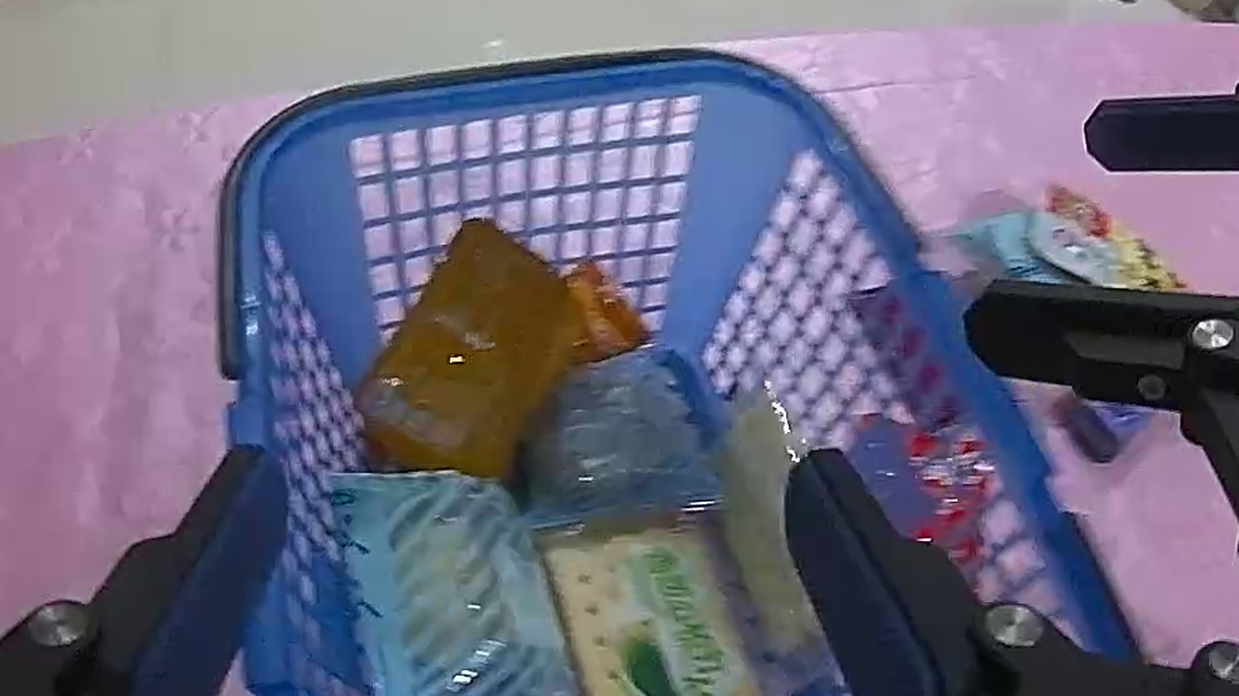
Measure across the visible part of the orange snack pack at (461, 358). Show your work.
Real span ≈ 5.1 cm
Edge pixels: (403, 321), (536, 406)
Span in the image = √((536 - 403)² + (406 - 321)²) = 158 px
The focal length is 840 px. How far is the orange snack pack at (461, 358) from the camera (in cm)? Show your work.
Depth = focal length · real span / span in the image = 840 · 5.1 / 158 = 27.1 cm
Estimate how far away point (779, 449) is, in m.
0.253
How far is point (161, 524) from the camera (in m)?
0.274
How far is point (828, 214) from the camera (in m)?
0.236
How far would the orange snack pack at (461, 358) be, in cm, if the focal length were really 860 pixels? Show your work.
Depth = focal length · real span / span in the image = 860 · 5.1 / 158 = 27.8 cm
